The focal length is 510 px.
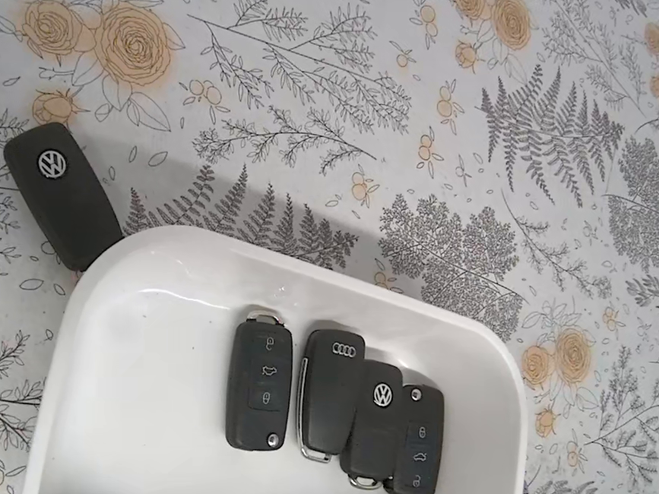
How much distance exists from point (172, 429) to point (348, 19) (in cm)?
26.4

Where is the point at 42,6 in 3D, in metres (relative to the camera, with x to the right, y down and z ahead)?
(-0.145, -0.113, 0.253)

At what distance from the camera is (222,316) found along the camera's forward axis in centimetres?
27.4

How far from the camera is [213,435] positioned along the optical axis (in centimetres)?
25.8

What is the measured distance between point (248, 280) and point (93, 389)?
0.092m

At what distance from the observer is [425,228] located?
1.206ft

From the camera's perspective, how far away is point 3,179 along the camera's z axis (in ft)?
0.745

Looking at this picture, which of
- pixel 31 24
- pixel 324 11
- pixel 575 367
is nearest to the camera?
pixel 31 24

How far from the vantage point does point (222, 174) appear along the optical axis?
11.49 inches

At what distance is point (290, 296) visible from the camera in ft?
0.873

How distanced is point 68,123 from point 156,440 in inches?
6.21

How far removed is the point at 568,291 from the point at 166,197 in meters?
0.318

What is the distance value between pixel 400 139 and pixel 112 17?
0.191 metres

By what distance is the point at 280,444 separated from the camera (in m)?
0.264

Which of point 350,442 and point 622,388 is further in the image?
point 622,388

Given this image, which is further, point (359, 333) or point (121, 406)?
point (359, 333)

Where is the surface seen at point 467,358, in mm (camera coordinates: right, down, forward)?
(75, 61, 305)

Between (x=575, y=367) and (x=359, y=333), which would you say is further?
(x=575, y=367)

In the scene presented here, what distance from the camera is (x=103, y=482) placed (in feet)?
0.733

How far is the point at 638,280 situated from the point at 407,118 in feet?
0.833

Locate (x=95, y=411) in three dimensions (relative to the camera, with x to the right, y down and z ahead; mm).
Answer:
(-114, 75, 228)

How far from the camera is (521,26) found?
450mm

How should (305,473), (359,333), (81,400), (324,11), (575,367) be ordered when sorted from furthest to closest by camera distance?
1. (575,367)
2. (324,11)
3. (359,333)
4. (305,473)
5. (81,400)
